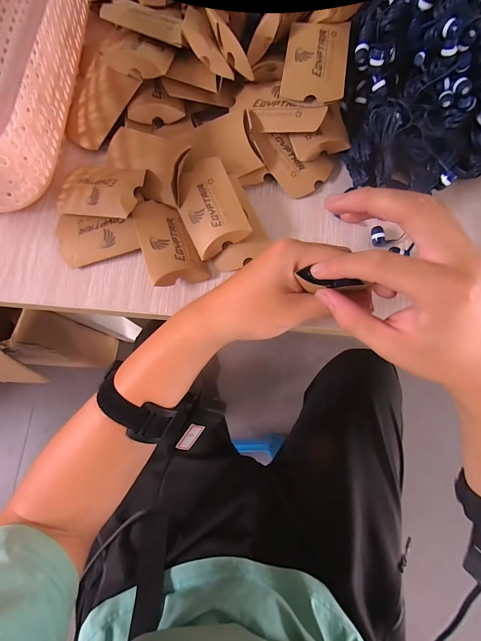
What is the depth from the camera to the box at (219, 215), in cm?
29.2
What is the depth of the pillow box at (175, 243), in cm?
29.2
